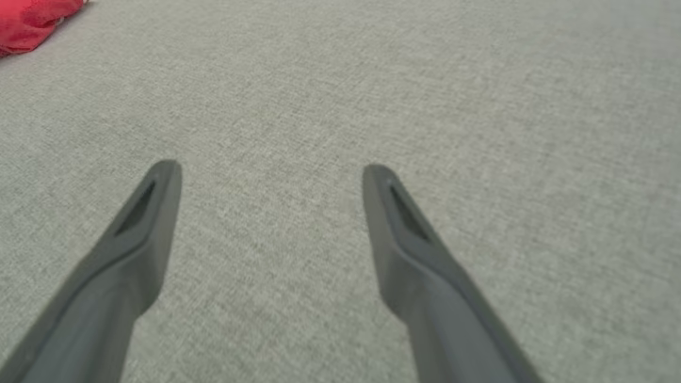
Input: Give the depth of the spot at pixel (214,309) relative to the camera. I need it in centimeters. Answer in JSON.
Output: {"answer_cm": 14.8}
Input: If you stretched a string from the spot at pixel (409,40) straight to the spot at pixel (367,148), how long would it be (centimeters)? Answer in JSON.
Output: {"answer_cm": 9.4}
Input: Quick one: the spot at pixel (680,280) nearer the lens than the spot at pixel (367,148)? Answer in JSON.
Output: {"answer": true}
Input: Is the spot at pixel (409,40) more than 30 centimeters from where the picture was taken? Answer in JSON.
Output: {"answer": false}
Input: What distance separates the spot at pixel (32,261) from the camera (centimeters)? Answer in JSON.
Output: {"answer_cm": 17.1}
Input: Tell me if the spot at pixel (525,79) is beyond 11 centimeters from the camera. Answer in JSON.
Output: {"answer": true}
Input: Report the depth value at the spot at pixel (160,16). I need it in centimeters. Answer in JSON.
Output: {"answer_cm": 33.7}
